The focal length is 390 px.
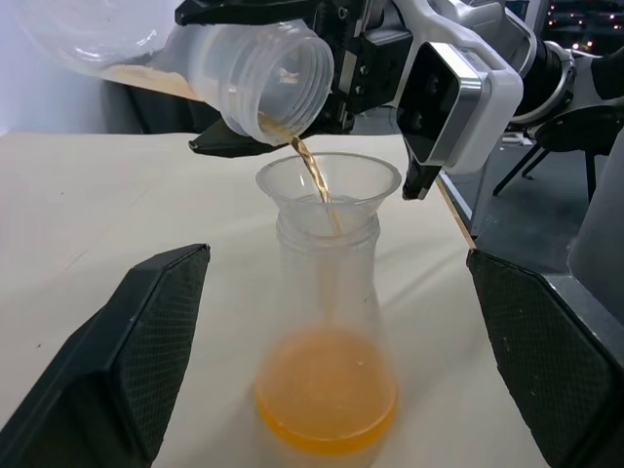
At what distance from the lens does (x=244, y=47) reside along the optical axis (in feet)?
0.435

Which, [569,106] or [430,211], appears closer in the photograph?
[569,106]

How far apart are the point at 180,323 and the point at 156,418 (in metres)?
0.018

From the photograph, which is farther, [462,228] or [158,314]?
[462,228]

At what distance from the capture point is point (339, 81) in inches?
6.08

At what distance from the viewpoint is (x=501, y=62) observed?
136 mm

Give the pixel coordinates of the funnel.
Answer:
(330, 185)

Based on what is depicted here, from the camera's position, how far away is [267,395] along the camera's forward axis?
0.709 ft

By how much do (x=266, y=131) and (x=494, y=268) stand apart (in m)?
0.098

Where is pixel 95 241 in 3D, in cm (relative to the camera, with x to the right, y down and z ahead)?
(-21.7, 0.6, 38.1)

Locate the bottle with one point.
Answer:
[327,292]

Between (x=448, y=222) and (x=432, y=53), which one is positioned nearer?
(x=432, y=53)

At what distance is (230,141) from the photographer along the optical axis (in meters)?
0.169

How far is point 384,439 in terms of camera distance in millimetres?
203

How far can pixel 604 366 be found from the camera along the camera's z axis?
5.7 centimetres

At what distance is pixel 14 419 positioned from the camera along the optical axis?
0.171ft

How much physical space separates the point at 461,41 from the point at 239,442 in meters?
0.213

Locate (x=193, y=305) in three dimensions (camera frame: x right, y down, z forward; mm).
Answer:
(-27, 16, 87)

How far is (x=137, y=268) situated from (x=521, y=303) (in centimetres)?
7.7
